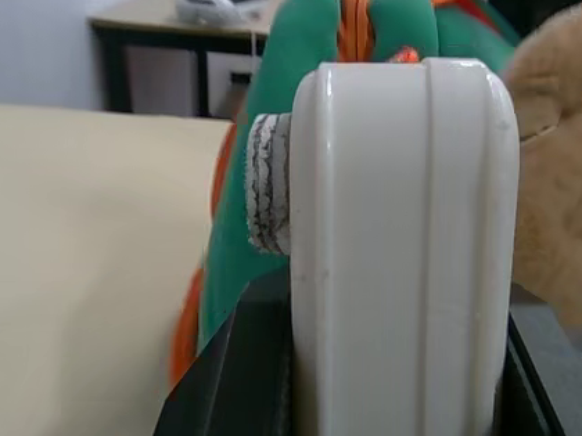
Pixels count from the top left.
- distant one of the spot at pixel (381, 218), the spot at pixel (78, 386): The spot at pixel (78, 386)
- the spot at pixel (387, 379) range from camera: 63 millimeters
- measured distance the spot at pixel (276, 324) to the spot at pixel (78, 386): 271 millimeters
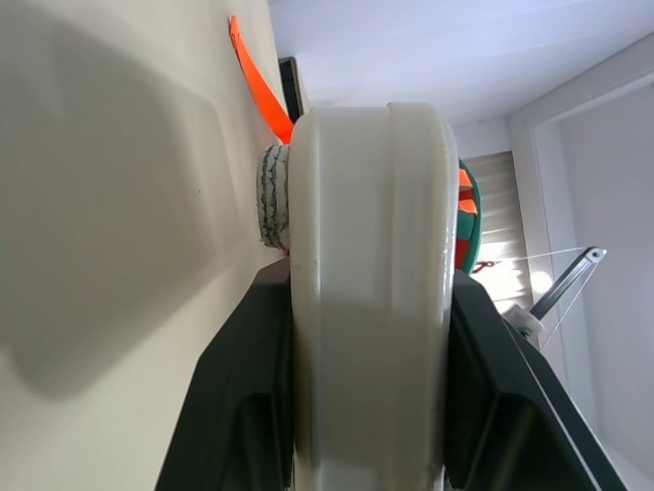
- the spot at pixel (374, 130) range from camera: 65 millimeters
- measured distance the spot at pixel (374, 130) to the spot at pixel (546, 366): 45 millimeters
